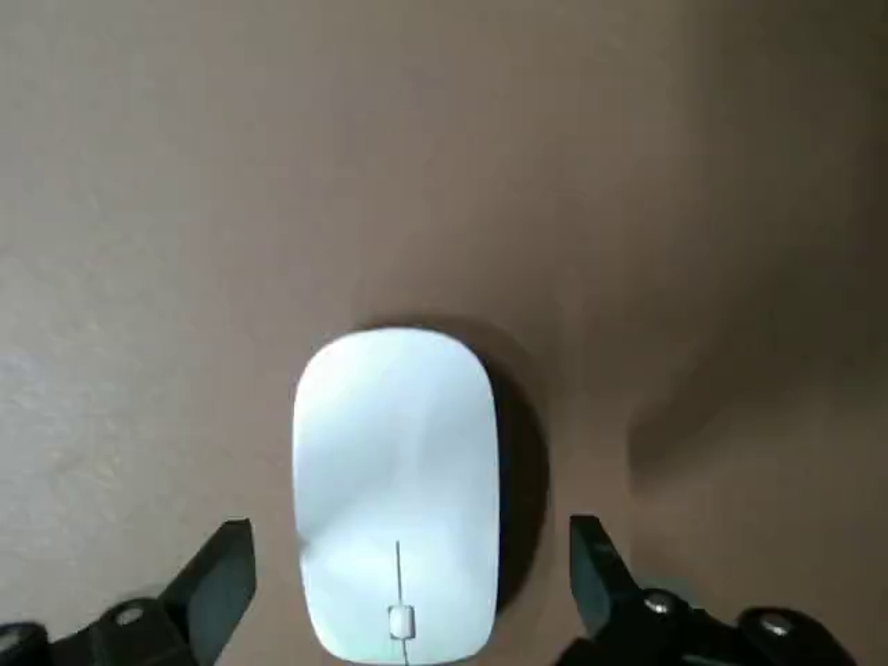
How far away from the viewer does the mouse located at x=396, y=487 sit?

About 15 cm

